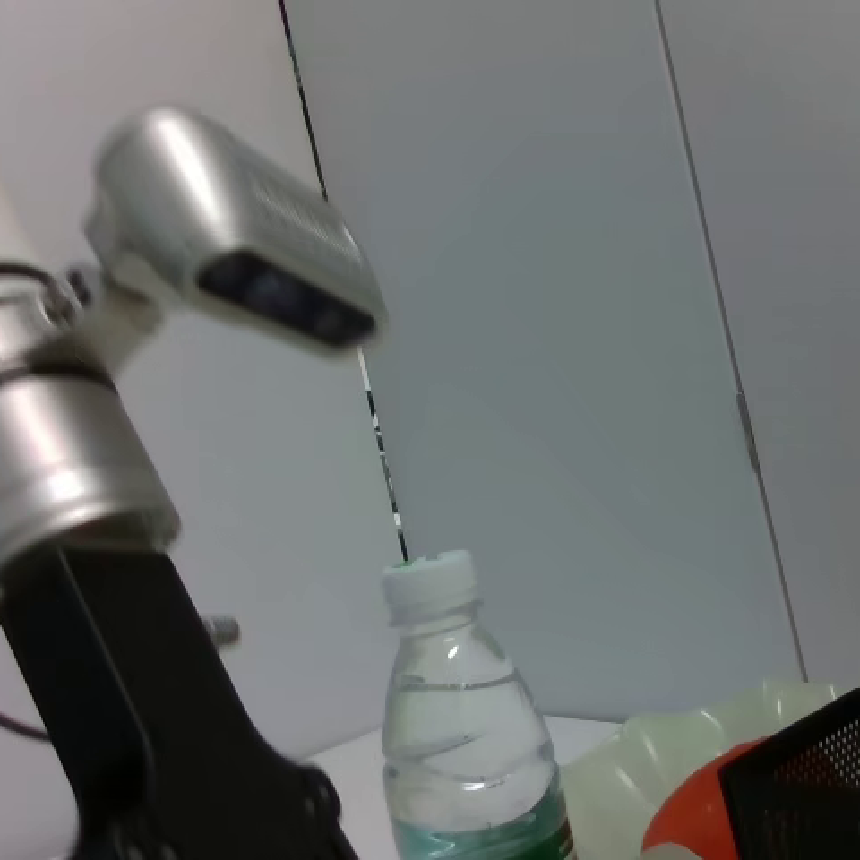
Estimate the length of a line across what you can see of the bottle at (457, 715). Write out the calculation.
Real size ≈ 5.2 cm
Edge pixels: (382, 731), (533, 701)
Size in the image = √((533 − 382)² + (731 − 701)²) = 154 px
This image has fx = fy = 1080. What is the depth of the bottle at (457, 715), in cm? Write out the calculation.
Distance = focal length × real size ÷ size in the image = 1080 × 5.2 ÷ 154 = 36.5 cm
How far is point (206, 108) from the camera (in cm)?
89.7
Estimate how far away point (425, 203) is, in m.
0.840
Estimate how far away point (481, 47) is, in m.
0.760
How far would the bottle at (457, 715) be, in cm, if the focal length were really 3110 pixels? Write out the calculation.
Distance = focal length × real size ÷ size in the image = 3110 × 5.2 ÷ 154 = 105.0 cm
